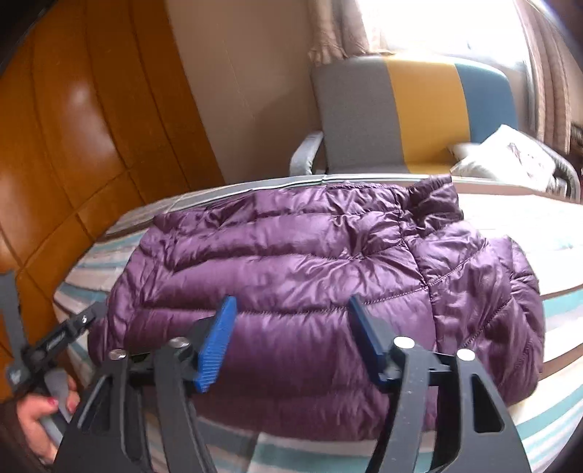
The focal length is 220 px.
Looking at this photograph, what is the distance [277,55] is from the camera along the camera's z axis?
1007mm

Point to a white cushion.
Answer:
(510, 156)

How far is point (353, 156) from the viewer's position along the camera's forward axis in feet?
3.205

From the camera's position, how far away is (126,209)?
0.958 m

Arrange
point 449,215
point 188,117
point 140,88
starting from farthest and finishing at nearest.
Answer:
point 188,117 → point 140,88 → point 449,215

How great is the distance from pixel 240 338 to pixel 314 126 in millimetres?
1366

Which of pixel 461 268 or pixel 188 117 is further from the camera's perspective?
pixel 188 117

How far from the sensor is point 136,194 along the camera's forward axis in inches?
39.75

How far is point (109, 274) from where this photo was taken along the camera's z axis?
380 millimetres

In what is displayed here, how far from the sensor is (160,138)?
1115mm

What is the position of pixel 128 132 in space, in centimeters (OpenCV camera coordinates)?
(-91.2, -61.3, 89.1)

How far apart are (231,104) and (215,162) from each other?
496mm

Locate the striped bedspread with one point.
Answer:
(547,233)

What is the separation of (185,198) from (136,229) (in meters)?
0.179

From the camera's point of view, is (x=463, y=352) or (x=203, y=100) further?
(x=203, y=100)

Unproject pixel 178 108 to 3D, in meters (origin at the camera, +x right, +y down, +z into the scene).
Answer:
(-0.780, -0.924, 1.198)

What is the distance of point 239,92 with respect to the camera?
1.242 metres

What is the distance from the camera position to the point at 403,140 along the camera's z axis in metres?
0.860

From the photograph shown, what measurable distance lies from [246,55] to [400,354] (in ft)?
5.278
